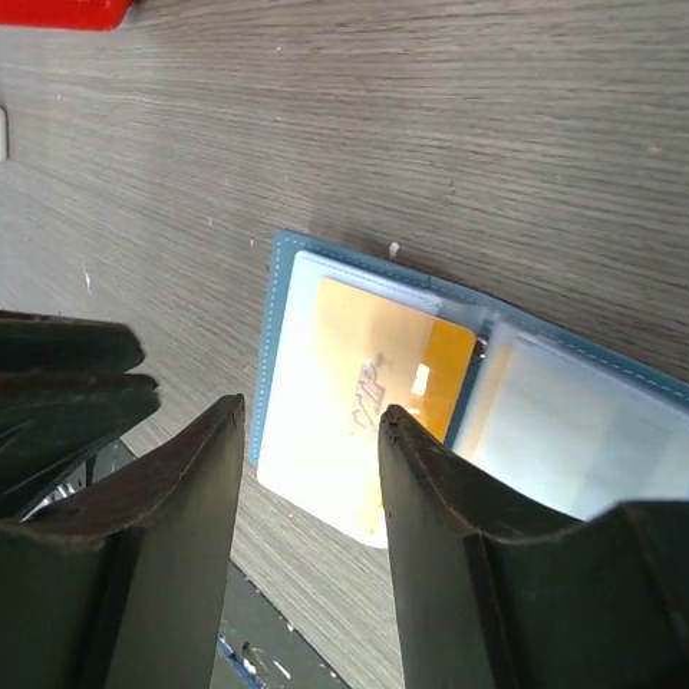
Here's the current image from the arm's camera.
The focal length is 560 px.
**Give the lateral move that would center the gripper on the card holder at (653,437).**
0.08 m to the right.

